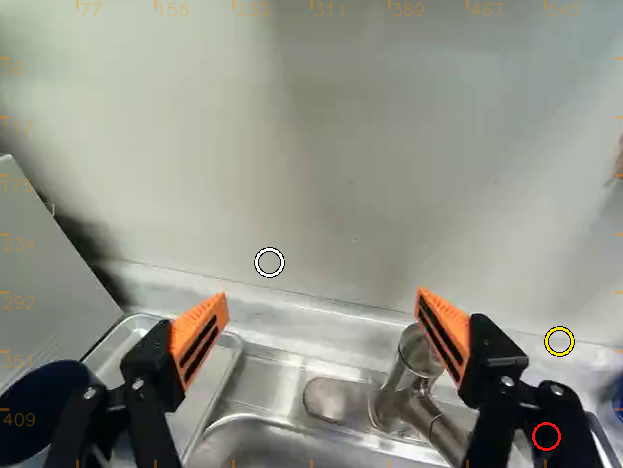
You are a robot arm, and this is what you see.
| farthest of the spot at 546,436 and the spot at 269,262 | the spot at 269,262 |
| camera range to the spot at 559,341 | 31.7 cm |
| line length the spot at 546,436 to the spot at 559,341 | 35.1 cm |
